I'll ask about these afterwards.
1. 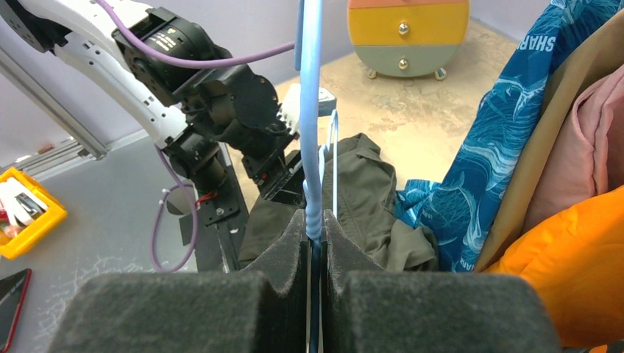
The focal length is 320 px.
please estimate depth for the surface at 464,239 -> 31 cm
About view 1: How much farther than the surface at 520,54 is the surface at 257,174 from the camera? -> 22 cm
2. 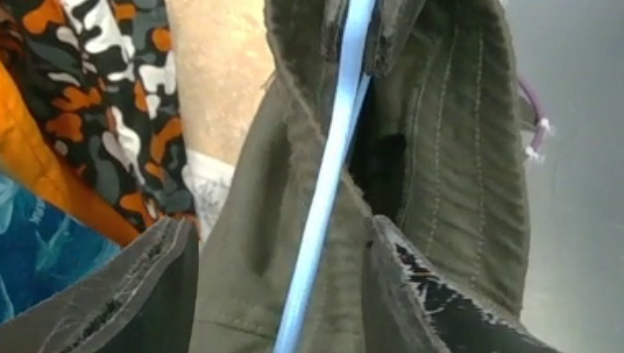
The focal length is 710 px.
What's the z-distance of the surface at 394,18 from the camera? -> 14 cm
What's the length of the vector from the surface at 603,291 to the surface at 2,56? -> 49 cm
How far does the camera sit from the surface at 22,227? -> 42 cm
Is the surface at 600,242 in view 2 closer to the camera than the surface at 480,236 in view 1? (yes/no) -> no
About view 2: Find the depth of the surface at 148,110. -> 50 cm
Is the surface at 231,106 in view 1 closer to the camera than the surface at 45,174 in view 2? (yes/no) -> yes
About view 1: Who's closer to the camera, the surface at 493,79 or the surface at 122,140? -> the surface at 493,79
